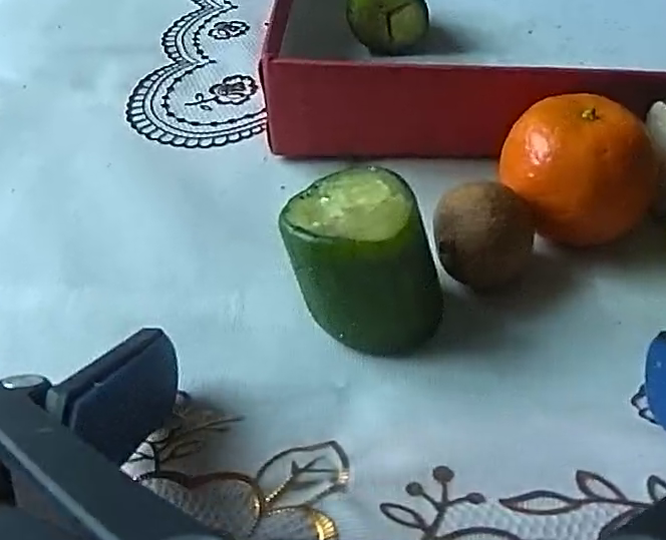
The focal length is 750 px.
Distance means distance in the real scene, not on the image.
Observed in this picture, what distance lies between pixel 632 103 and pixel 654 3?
0.484 feet

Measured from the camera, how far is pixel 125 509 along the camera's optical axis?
0.075m

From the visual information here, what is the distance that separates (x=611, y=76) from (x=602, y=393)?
0.094 metres

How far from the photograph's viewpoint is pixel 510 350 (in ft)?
0.558

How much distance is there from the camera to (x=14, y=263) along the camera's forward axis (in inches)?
7.79

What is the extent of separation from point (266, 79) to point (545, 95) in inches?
3.18

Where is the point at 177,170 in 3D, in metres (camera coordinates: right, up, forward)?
(-0.049, 0.030, 0.229)

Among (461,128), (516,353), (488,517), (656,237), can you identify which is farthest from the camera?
(461,128)

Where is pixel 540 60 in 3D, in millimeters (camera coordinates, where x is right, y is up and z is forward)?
(79, 79, 270)

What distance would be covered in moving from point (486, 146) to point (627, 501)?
0.391ft

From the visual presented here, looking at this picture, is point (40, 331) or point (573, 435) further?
point (40, 331)

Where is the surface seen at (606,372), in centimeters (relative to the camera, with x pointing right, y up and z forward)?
(6.1, -2.5, 16.2)

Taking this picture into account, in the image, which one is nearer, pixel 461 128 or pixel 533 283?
pixel 533 283

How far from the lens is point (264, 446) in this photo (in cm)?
15.3

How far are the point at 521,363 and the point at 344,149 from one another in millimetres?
92

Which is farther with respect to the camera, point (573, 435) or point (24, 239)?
point (24, 239)

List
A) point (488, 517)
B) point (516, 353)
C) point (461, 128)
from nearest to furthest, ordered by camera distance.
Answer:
point (488, 517), point (516, 353), point (461, 128)

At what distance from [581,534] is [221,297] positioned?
0.337 ft

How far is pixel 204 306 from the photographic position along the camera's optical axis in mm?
185

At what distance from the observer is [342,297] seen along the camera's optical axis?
16.1 cm

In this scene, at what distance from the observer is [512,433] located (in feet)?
0.498

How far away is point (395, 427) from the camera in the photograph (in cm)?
15.5

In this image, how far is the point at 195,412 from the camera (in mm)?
161
